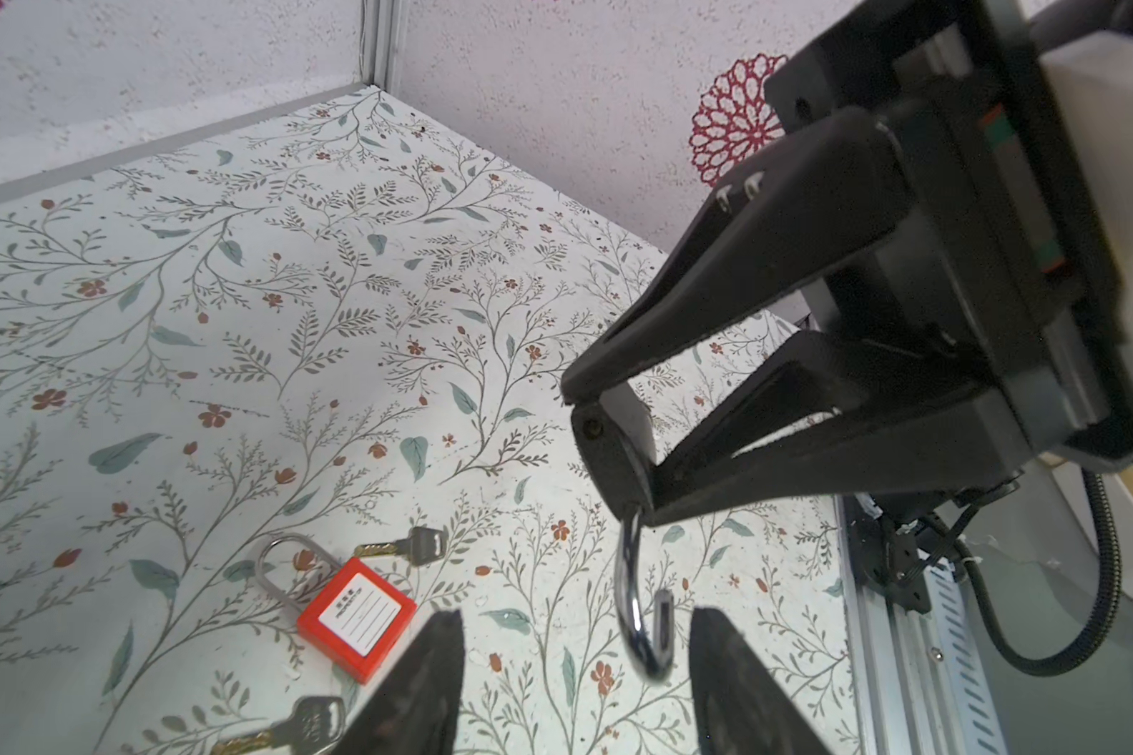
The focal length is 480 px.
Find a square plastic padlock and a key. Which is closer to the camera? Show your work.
Square plastic padlock: pixel (352, 622), depth ≈ 24.7 cm
Key: pixel (419, 548), depth ≈ 30.1 cm
Comparison: 24.7 < 30.1
Closer: square plastic padlock
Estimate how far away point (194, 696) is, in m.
0.223
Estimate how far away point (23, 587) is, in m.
0.224
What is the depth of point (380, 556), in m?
0.290
